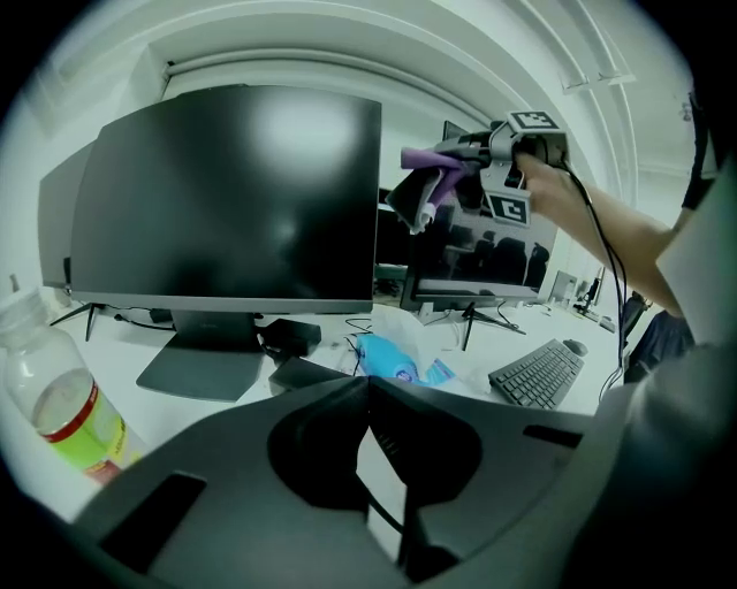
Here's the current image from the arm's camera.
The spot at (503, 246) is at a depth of three hundred eighty-nine millimetres.
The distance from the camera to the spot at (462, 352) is three hundred eighty-nine millimetres.
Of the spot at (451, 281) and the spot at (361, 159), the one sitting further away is the spot at (451, 281).
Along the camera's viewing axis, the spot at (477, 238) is three hundred fifty-two millimetres out.
